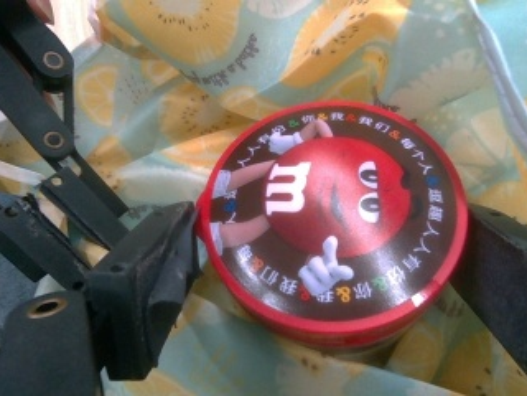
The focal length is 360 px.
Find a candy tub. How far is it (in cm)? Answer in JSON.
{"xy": [333, 218], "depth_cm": 7.4}
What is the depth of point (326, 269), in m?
0.069
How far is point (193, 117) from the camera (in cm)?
16.2
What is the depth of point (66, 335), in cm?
5.3
